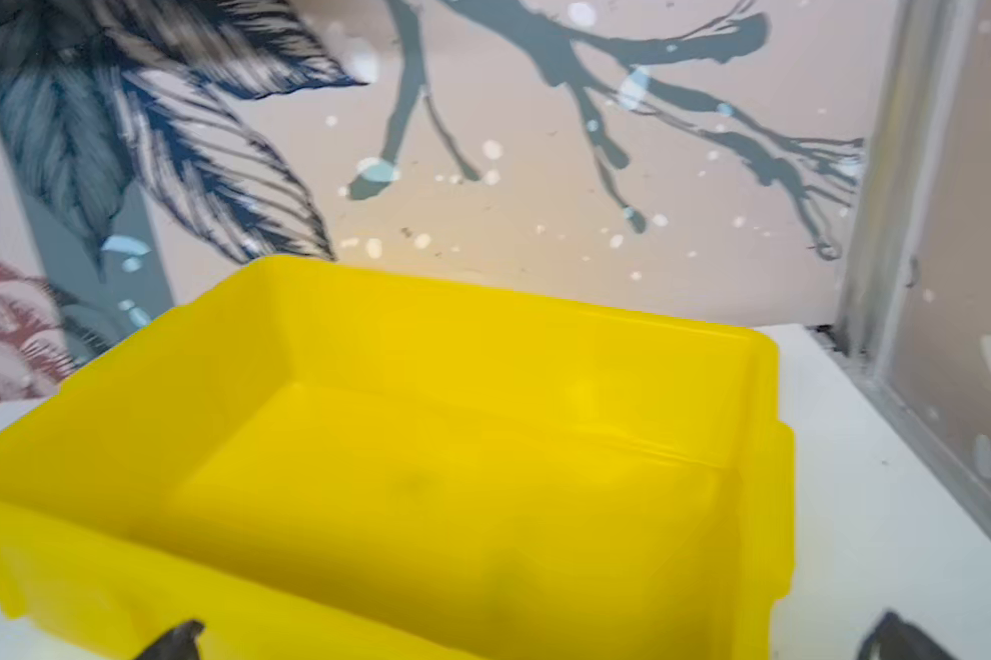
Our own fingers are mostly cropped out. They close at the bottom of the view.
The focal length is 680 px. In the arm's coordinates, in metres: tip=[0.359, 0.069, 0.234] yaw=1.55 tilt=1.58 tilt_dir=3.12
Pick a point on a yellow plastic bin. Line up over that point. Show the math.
Yellow plastic bin: at (416, 474)
Going straight down, the gripper lands: below the picture
Error right in the picture ≈ -0.081 m
Error up in the picture ≈ 0.274 m
Picture right, in the arm's axes = (cos(yaw), sin(yaw)) = (cos(1.55), sin(1.55)) = (0.021, 1.000)
Picture up, in the arm's axes = (-sin(yaw), cos(yaw)) = (-1.000, 0.021)
Move = error right × picture right + error up × picture up = -0.081 × (0.021, 1.000) + 0.274 × (-1.000, 0.021) = (-0.276, -0.075) m
New position = tip + move = (0.359, 0.069) + (-0.276, -0.075) = (0.083, -0.006) m
Distance to move = √((-0.276)² + (-0.075)²) = 0.286 m
Lined up to begin with (within 0.02 m)? 0.286 ≥ 0.02, so no
